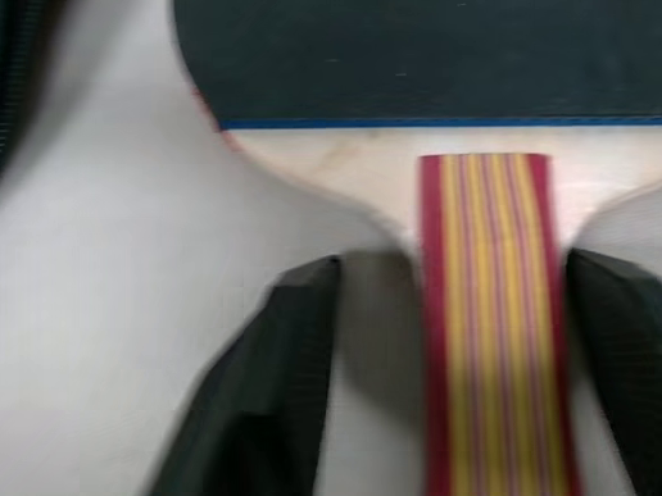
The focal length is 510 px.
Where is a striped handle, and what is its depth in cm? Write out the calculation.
Position in the image: (500, 442)
Endpoints: (428, 343), (563, 341)
Span in pixels = √((563 - 428)² + (343 - 341)²) = 135 px
Actual span ≈ 2.3 cm
Distance from the camera = focal length · actual span / span in pixels = 510 · 2.3 / 135 = 8.7 cm
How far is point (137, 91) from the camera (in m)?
0.117
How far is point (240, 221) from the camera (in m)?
0.107
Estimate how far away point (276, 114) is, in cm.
10.6
